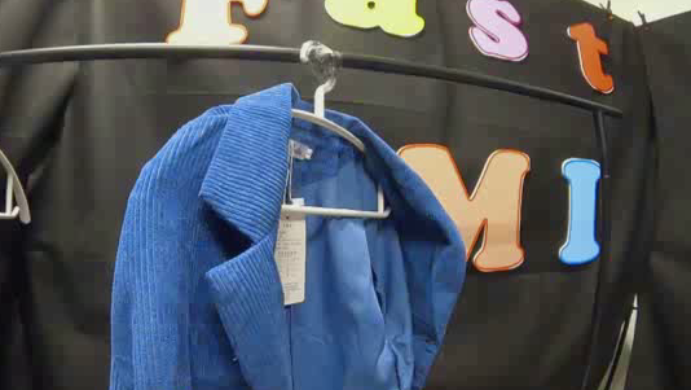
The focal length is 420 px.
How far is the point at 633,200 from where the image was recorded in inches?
38.60

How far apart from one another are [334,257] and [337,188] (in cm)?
7.6

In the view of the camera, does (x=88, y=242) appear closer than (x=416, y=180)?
No

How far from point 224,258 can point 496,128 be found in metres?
0.764

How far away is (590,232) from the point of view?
0.883 meters

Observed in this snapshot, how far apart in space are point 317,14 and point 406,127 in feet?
1.077

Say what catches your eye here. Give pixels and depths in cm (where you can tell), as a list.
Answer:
- blue jacket (289, 327)
- black rail (250, 55): 36.5 cm

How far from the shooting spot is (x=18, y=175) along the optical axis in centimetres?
52.1

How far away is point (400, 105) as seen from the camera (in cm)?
81.2

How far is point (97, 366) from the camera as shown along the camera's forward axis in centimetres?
58.5

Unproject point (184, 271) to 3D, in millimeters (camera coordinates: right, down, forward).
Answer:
(-89, 48, 212)

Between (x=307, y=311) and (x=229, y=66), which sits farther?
(x=229, y=66)

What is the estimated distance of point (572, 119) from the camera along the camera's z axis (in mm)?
897

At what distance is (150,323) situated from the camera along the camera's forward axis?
183mm

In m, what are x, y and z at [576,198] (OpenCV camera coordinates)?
(0.554, 0.003, 0.880)

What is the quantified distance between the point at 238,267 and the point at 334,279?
181mm

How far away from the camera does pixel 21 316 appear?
0.520 m

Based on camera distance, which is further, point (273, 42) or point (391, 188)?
point (273, 42)
